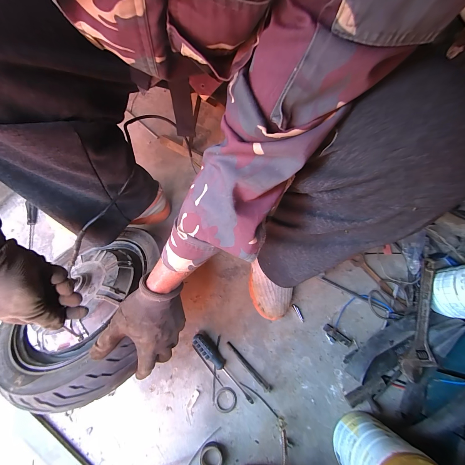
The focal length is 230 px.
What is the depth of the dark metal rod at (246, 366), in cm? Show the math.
Opposite edges: (226, 343), (270, 391)
Physical size parallel to the image plane: about 15.3 cm
Apparent size = sqrt((270 - 226)^2 + (391 - 343)^2) = 65 px
Distance = focal length * physical size / apparent size = 230 * 15.3 / 65 = 54.1 cm
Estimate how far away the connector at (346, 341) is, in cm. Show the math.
Opposite edges: (327, 340), (379, 299)
Physical size parallel to the image plane: about 16.2 cm
Apparent size = sqrt((379 - 327)^2 + (340 - 299)^2) = 66 px
Distance = focal length * physical size / apparent size = 230 * 16.2 / 66 = 56.5 cm
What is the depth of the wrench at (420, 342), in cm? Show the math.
Opposite edges: (425, 259), (425, 368)
Physical size parallel to the image plane: about 26.1 cm
Apparent size = 368 - 259 = 109 px
Distance = focal length * physical size / apparent size = 230 * 26.1 / 109 = 55.1 cm
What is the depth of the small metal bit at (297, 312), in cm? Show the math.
Opposite edges: (293, 304), (303, 321)
Physical size parallel to the image plane: about 5.3 cm
Apparent size = sqrt((303 - 293)^2 + (321 - 304)^2) = 20 px
Distance = focal length * physical size / apparent size = 230 * 5.3 / 20 = 61.0 cm
